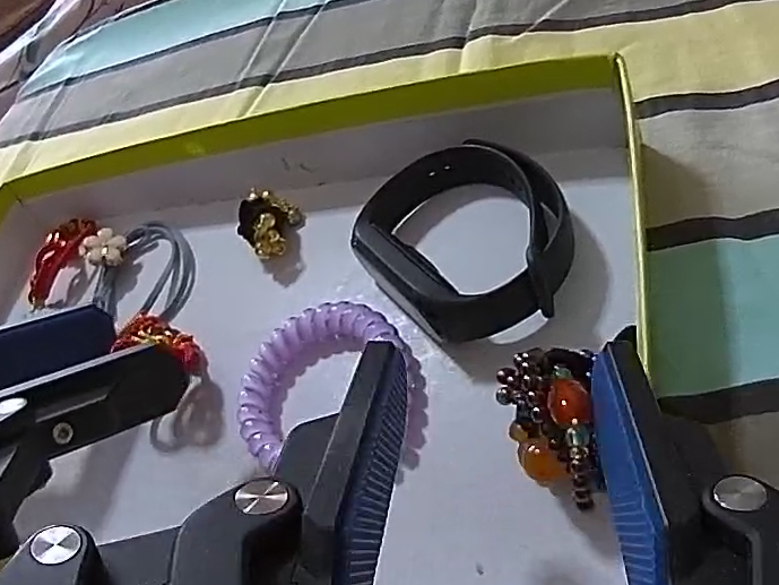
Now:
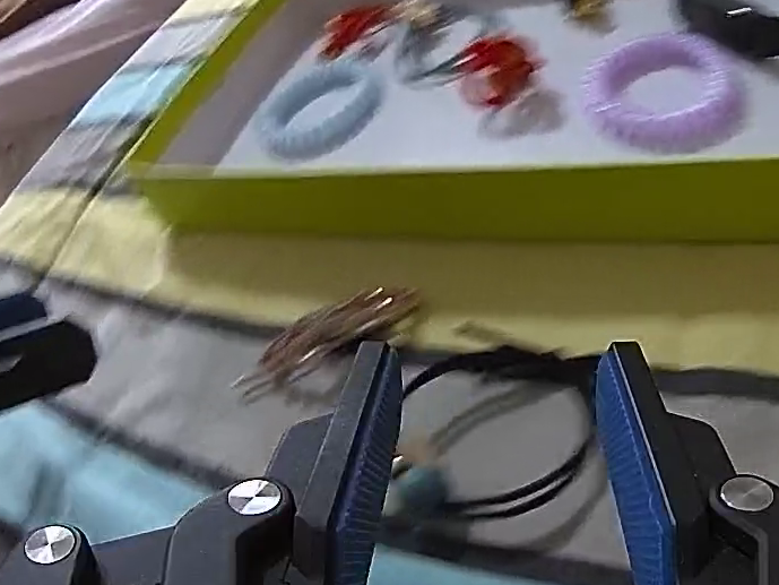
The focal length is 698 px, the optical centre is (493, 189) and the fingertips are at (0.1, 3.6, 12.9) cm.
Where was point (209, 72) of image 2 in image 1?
out of view
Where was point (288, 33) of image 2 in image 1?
[16, 247]
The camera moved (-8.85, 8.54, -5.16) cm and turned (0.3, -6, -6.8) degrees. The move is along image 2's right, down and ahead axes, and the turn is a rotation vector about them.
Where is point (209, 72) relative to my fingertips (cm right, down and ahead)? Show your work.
In image 1: out of view, so can't triangulate
Estimated depth ≈ 29.4 cm
Right of the camera ≈ -12.8 cm
Down from the camera ≈ -5.3 cm
Offset = (right, down, depth) - fingertips = (-12.8, -5.3, 29.4) - (0.1, 3.6, 12.9) = (-12.9, -8.9, 16.5) cm
Would the fingertips close on that exact spot? no
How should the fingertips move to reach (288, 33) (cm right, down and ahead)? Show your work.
In image 1: (16, 247)
Lens distortion: too large to triangulate
Estimated depth ≈ 34.1 cm
Right of the camera ≈ -10.5 cm
Down from the camera ≈ -8.0 cm
Offset = (right, down, depth) - fingertips = (-10.5, -8.0, 34.1) - (0.1, 3.6, 12.9) = (-10.6, -11.6, 21.2) cm
Would the fingertips close on that exact spot? no
